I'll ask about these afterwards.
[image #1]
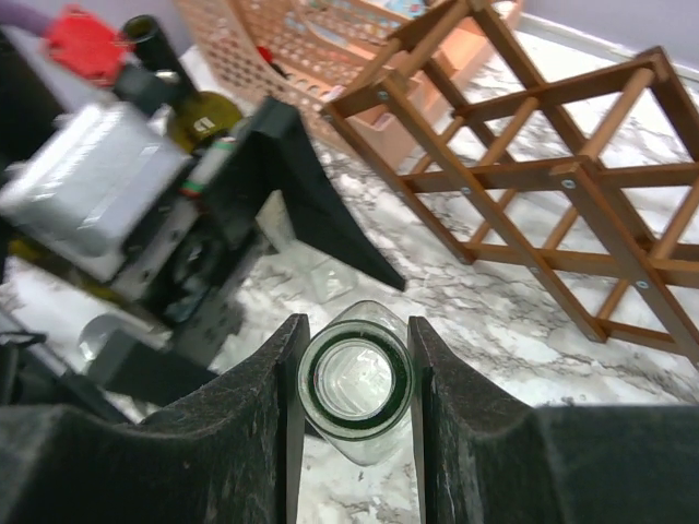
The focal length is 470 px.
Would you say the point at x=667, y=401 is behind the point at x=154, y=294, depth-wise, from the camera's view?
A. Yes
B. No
A

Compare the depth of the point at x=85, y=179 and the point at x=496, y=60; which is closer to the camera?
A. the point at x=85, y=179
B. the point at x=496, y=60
A

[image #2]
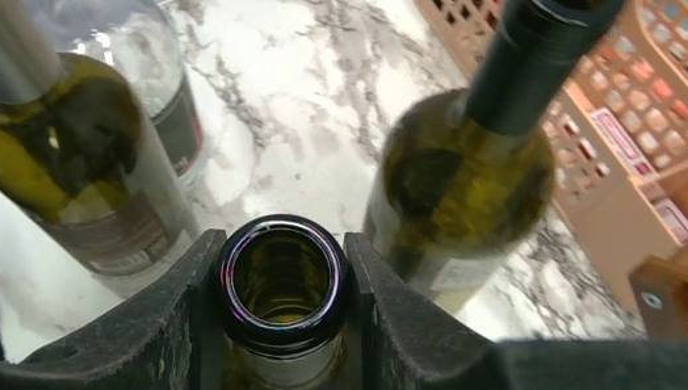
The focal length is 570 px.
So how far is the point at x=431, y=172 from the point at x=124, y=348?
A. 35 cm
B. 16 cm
B

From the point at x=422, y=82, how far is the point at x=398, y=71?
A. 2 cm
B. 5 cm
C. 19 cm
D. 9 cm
A

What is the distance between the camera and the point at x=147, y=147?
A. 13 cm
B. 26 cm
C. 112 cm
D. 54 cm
B

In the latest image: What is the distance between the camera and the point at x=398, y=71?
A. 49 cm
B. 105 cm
A

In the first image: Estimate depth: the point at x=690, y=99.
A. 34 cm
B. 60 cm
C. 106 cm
A

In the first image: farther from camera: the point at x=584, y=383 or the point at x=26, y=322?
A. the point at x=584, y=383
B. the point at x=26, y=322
B

